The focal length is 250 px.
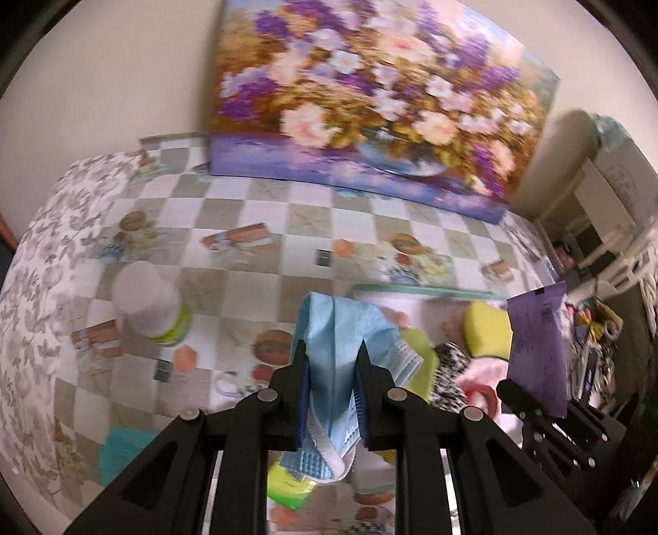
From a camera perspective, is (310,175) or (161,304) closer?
(161,304)

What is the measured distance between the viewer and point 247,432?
2.39 inches

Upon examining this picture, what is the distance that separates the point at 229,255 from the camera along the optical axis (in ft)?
1.000

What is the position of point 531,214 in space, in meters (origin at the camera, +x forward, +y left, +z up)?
(0.538, -0.594, 0.199)

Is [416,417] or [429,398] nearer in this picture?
[416,417]

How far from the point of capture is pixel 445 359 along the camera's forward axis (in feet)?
0.812

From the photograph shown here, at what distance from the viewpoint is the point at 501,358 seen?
0.247m

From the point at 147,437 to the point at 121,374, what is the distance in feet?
0.366

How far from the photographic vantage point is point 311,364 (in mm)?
106

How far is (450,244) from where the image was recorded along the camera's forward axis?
15.50 inches

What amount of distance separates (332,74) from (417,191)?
24.7 centimetres

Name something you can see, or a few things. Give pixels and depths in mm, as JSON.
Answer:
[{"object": "folded blue face mask", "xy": [342, 333], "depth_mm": 112}, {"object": "white-capped bottle", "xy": [150, 302], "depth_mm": 161}]

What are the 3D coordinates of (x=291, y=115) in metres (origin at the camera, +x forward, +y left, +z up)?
(0.309, 0.053, 0.245)

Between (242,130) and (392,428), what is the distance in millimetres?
401

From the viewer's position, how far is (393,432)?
0.216ft

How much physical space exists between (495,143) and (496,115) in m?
0.056

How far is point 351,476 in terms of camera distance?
209 millimetres

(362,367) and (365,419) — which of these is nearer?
(365,419)
